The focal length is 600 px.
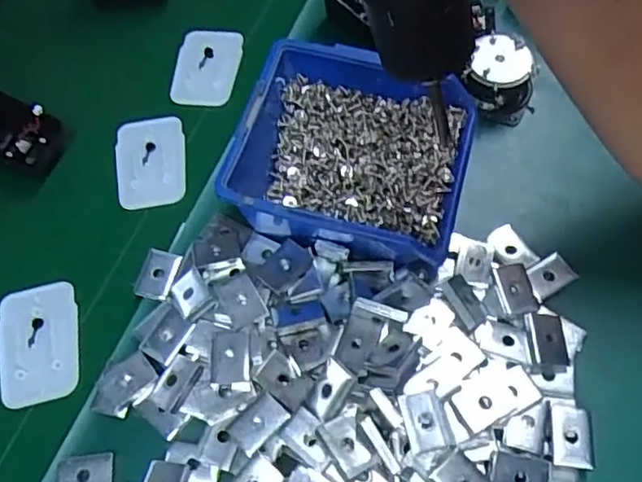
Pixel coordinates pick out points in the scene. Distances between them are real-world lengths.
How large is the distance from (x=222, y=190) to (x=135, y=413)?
0.408 feet

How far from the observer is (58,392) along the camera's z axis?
1.078ft

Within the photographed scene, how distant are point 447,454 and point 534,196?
0.560 feet

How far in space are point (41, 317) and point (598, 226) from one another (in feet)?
1.080

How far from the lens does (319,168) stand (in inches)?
13.74

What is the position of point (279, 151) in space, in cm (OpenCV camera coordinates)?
(-2.5, -5.4, 35.9)

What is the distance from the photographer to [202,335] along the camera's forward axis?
322 mm

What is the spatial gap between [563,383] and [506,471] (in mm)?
59

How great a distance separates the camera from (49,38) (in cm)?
49.2

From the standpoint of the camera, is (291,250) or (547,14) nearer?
(547,14)

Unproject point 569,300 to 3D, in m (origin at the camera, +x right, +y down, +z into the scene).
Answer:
(0.138, 0.033, 0.336)

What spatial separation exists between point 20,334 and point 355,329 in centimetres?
19.2

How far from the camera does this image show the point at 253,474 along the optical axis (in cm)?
28.6

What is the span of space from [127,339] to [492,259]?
8.22 inches

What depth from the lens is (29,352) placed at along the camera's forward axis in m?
0.340

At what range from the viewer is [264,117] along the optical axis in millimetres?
360

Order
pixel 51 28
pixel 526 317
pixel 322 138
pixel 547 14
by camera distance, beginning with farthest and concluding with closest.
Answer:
1. pixel 51 28
2. pixel 322 138
3. pixel 526 317
4. pixel 547 14

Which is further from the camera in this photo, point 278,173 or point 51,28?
point 51,28

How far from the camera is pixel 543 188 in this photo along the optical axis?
37.4 centimetres

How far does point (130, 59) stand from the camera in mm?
516

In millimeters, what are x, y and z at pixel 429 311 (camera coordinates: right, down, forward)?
(57, 37, 320)

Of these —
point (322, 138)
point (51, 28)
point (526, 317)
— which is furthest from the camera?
point (51, 28)

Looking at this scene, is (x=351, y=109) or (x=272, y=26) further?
(x=272, y=26)
